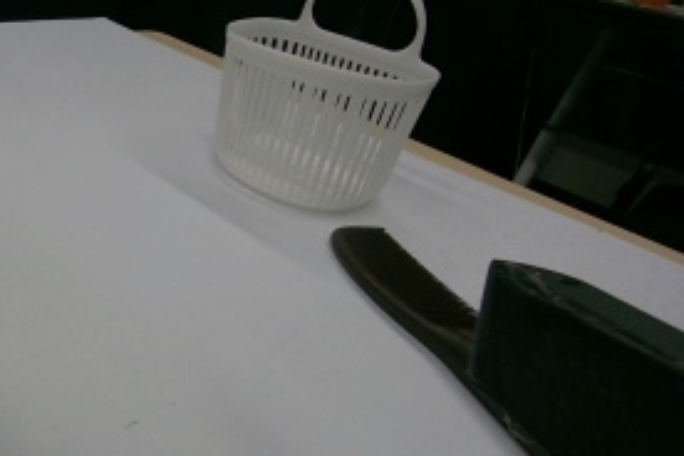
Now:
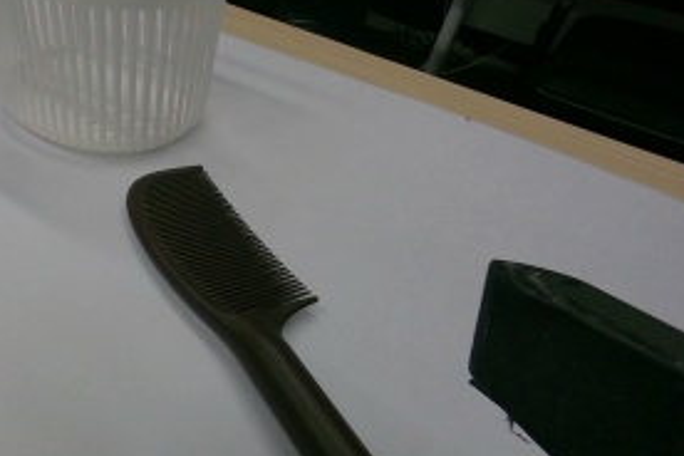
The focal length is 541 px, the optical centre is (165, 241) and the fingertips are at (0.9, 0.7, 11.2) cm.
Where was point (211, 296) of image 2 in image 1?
[420, 315]
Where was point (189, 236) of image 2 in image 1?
[391, 273]
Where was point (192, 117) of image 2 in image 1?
[371, 193]
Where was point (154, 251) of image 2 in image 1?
[367, 280]
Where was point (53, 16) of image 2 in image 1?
[286, 97]
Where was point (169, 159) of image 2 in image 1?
[355, 220]
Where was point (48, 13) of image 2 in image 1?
[283, 94]
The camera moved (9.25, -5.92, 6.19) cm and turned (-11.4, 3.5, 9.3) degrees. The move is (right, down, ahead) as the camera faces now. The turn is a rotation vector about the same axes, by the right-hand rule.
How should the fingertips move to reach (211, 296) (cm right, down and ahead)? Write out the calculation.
Match in image 1: (420, 315)
Lens distortion: small
With the camera's turn undone = (420, 315) rotated by (11.4, -3.5, -9.3) degrees = (380, 168)
Parallax in x = 380 - 211 = 169 px
Pixels from centre = 380 - 165 = 215 px
Depth = (focal length · move right - pixels from centre · move ahead) / parallax = (541 · 9.25 - 215 · 6.19) / 169 = (5004.25 - 1330.85) / 169 = 3673.4 / 169 = 21.7 cm
Right of the camera = (x - centre x) · depth / focal length = (211 - 165) · 21.7 / 541 = 1.8 cm
Down from the camera = (y - centre y) · depth / focal length = (296 - 241) · 21.7 / 541 = 2.2 cm
Offset = (right, down, depth) - fingertips = (1.8, 2.2, 21.7) - (0.9, 0.7, 11.2) = (0.9, 1.5, 10.5) cm
Would closing now pinch that exact spot? no
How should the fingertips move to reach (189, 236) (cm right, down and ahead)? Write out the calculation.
Match in image 1: (391, 273)
Lens distortion: small
With the camera's turn undone = (391, 273) rotated by (11.4, -3.5, -9.3) degrees = (350, 132)
Parallax in x = 350 - 189 = 161 px
Pixels from centre = 350 - 165 = 185 px
Depth = (focal length · move right - pixels from centre · move ahead) / parallax = (541 · 9.25 - 185 · 6.19) / 161 = (5004.25 - 1145.15) / 161 = 3859.1 / 161 = 24.0 cm
Right of the camera = (x - centre x) · depth / focal length = (189 - 165) · 24.0 / 541 = 1.1 cm
Down from the camera = (y - centre y) · depth / focal length = (236 - 241) · 24.0 / 541 = -0.2 cm
Offset = (right, down, depth) - fingertips = (1.1, -0.2, 24.0) - (0.9, 0.7, 11.2) = (0.2, -0.9, 12.8) cm
Would closing now pinch that exact spot? no
